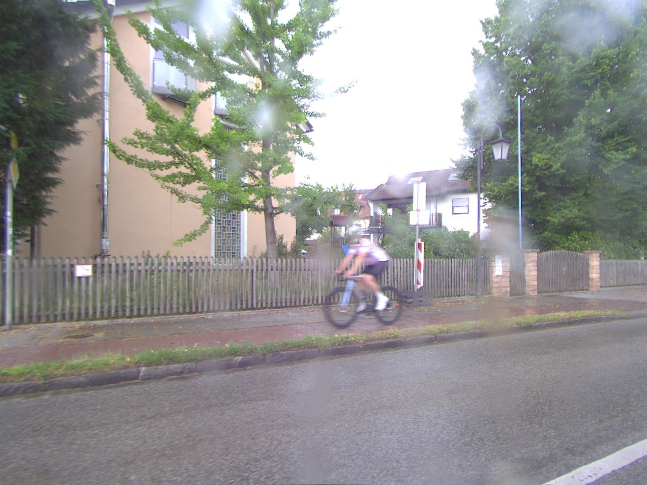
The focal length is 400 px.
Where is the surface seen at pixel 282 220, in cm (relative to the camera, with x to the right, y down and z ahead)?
(-194, -97, 1874)

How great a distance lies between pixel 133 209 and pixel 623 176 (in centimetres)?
1691

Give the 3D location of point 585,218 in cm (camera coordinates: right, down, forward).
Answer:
(1033, -90, 1570)

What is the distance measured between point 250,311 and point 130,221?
7.28 meters

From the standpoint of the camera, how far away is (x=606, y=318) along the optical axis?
865cm

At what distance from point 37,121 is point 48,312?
9.81 feet

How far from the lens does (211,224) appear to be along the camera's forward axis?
1547cm

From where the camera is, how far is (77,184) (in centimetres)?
1168

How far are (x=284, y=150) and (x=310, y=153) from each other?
115cm

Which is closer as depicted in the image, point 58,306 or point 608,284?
point 58,306

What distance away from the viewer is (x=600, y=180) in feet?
55.3

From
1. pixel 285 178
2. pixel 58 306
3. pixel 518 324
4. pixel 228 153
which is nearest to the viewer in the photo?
pixel 58 306

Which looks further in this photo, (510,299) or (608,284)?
(608,284)

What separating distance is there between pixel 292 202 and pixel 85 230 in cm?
703

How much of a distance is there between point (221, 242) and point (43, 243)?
634cm

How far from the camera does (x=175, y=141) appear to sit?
864cm

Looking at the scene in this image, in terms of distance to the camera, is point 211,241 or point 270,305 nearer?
point 270,305

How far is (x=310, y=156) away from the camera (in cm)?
947

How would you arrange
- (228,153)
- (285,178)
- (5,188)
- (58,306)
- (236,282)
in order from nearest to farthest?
(5,188)
(58,306)
(228,153)
(236,282)
(285,178)

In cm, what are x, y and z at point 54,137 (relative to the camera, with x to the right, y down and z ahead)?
(-484, -181, 720)

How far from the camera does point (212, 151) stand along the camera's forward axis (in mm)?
8521

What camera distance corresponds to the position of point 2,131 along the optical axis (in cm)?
582

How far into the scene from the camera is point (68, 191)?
11.5 meters
